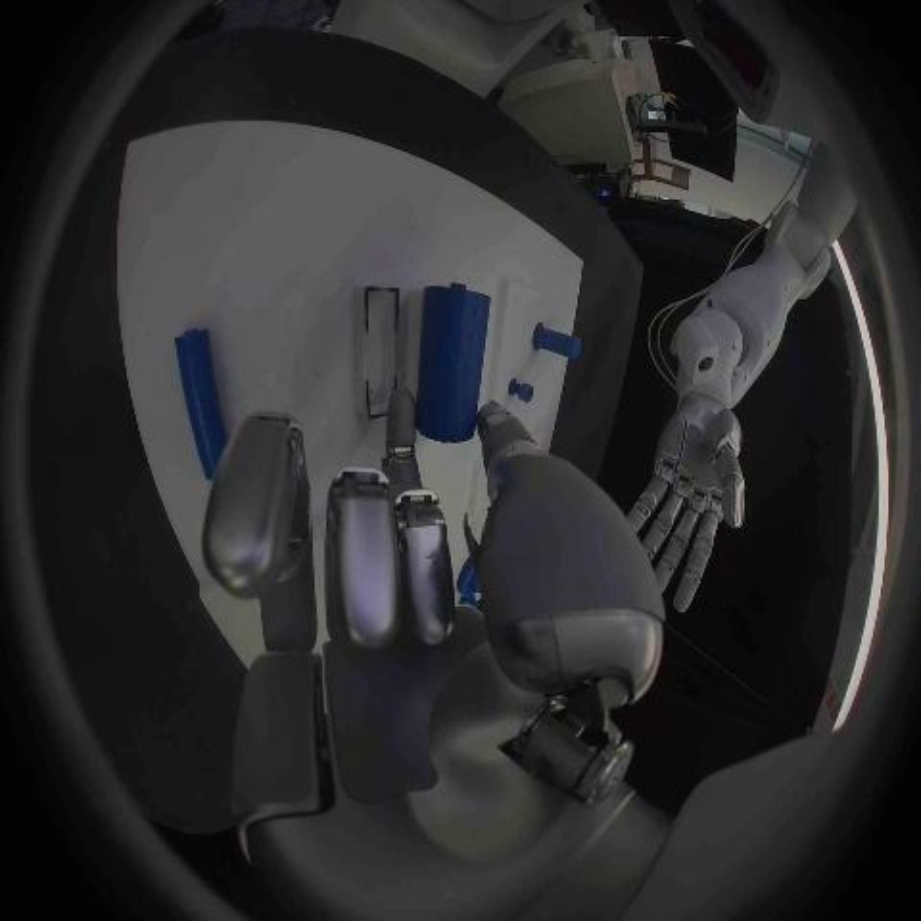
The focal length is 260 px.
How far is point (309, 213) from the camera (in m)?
0.09
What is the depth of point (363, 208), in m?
0.10
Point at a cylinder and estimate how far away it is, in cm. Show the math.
Position in the image: (453, 354)
Edges: (421, 360), (482, 366)
Span in pixels = √((482 − 421)² + (366 − 360)²) = 61 px
Real span ≈ 3.0 cm
Depth = focal length × real span / span in pixels = 260 × 3.0 / 61 = 12.8 cm
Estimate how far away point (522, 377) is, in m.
0.23
